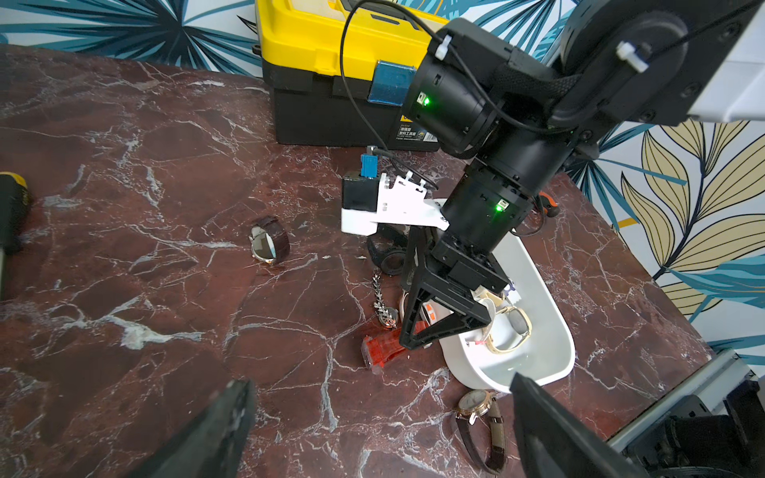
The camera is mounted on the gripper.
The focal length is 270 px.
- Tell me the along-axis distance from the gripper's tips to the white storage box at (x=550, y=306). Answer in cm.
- 22.0cm ahead.
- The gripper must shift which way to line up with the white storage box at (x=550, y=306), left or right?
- From what I can see, right.
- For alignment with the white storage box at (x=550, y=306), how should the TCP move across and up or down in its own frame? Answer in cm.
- To center the white storage box at (x=550, y=306) on the tool axis, the gripper moves 22.8cm to the right and 15.2cm down.
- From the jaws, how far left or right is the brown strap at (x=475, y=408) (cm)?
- About 10.0cm to the right.
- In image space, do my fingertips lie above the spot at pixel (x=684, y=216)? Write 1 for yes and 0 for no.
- 0.
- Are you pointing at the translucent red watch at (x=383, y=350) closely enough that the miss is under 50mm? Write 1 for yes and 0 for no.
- 0
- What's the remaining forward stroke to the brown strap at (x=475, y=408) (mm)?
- Close to 116mm.
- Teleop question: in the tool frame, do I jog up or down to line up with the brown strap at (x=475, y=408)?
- In the end effector's frame, the vertical direction toward the brown strap at (x=475, y=408) is down.
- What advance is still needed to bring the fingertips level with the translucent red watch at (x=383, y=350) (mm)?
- Still 138mm.
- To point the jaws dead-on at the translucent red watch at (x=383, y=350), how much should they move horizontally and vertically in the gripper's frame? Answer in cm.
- It's 0.1cm to the right and 13.7cm down in the gripper's frame.
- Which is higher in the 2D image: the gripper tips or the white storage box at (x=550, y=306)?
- The white storage box at (x=550, y=306) is higher in the 2D image.
